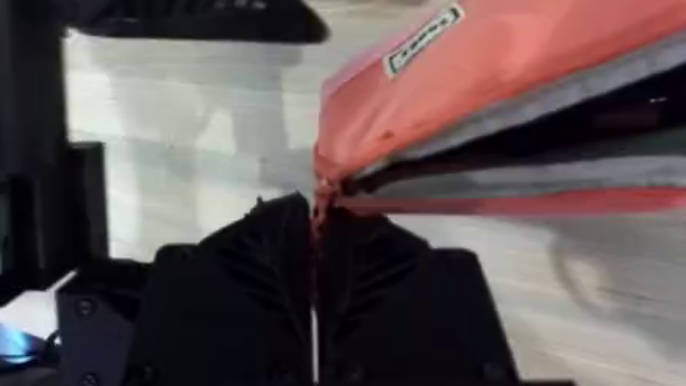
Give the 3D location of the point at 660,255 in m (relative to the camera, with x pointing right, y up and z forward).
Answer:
(0.159, -0.031, 0.298)

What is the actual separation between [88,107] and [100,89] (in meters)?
0.021

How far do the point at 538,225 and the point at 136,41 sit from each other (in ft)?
0.918

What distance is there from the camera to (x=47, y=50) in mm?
187

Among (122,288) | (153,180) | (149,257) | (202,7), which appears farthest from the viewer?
(149,257)

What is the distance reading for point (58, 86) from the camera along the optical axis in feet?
0.633

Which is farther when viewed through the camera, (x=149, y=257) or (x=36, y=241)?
(x=149, y=257)

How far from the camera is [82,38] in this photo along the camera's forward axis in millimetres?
395

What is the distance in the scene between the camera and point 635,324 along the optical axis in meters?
0.316

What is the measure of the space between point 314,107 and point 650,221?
0.620 ft

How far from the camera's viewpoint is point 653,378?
0.322 m

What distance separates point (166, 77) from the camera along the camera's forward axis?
378mm

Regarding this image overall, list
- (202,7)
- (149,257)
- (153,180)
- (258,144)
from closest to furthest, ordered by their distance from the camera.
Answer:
(202,7)
(258,144)
(153,180)
(149,257)

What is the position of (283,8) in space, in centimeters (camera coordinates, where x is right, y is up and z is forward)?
(-2.1, 6.5, 19.7)

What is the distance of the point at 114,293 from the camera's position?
8.30 inches

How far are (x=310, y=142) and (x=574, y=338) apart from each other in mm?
189

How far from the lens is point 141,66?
38.3cm

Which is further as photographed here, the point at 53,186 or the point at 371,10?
the point at 371,10

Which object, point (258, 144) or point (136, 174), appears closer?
point (258, 144)

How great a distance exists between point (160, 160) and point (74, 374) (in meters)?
0.213

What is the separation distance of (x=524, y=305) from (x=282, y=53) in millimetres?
204

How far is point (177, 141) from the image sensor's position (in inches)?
15.53

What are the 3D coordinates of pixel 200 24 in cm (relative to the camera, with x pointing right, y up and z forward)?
(-5.0, 5.9, 19.6)
